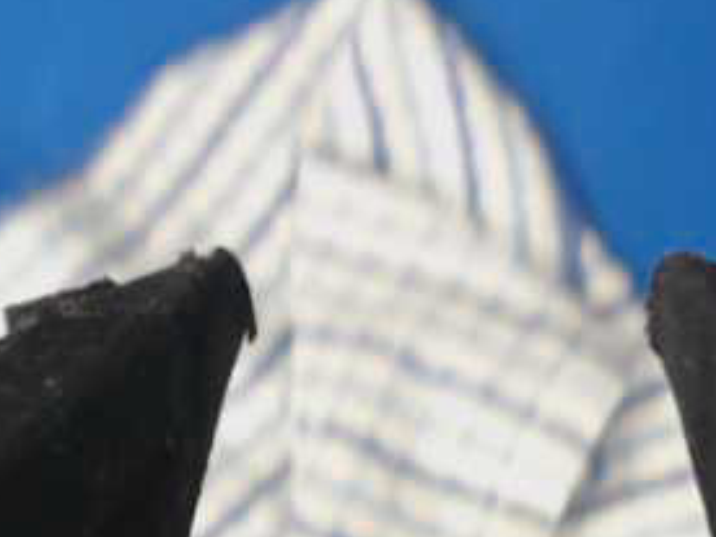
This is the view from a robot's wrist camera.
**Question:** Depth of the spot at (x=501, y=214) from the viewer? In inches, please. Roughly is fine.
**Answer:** The spot at (x=501, y=214) sits about 19 in away.

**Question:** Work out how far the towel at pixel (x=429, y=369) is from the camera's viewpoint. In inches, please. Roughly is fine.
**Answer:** It's 18 in away.

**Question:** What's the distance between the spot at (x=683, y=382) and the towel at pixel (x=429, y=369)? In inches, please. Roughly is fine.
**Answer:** Estimated: 13 in.

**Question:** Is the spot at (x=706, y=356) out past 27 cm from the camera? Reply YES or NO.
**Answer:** NO

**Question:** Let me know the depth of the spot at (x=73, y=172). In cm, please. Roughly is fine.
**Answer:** 49 cm.

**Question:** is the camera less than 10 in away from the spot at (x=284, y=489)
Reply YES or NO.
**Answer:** NO

